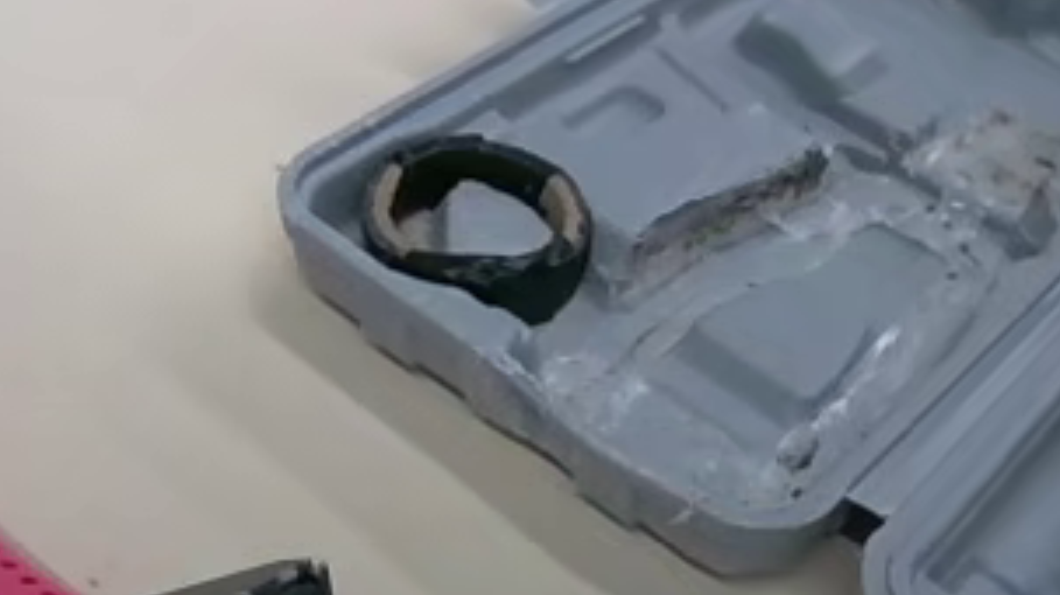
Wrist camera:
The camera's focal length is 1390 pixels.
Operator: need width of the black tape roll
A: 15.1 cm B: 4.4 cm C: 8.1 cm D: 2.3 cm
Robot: B
